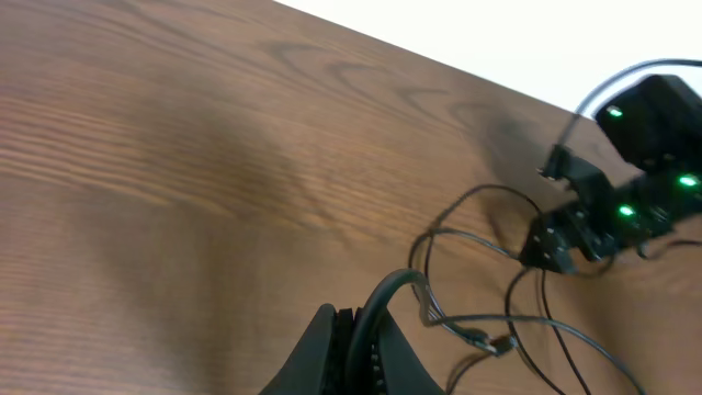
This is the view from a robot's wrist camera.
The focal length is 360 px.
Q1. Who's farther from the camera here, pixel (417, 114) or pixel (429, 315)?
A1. pixel (417, 114)

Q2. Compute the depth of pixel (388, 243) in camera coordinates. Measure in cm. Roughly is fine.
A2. 43

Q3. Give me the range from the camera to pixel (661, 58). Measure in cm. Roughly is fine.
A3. 60

